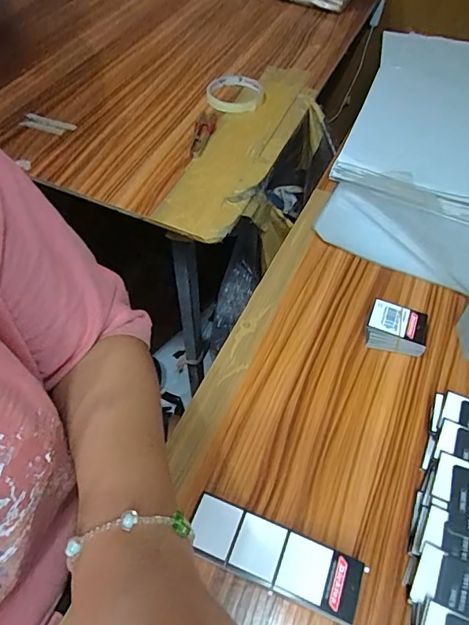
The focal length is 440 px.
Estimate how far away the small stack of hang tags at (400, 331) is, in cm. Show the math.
Endpoints: (366, 322), (427, 334)
Physical span ≈ 5.9 cm
Span in the image = √((427 - 366)² + (334 - 322)²) = 62 px
Depth = focal length × physical span / span in the image = 440 × 5.9 / 62 = 41.9 cm
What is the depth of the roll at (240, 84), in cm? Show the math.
Endpoints: (205, 94), (263, 94)
Physical span ≈ 8.6 cm
Span in the image = 263 - 205 = 58 px
Depth = focal length × physical span / span in the image = 440 × 8.6 / 58 = 65.2 cm
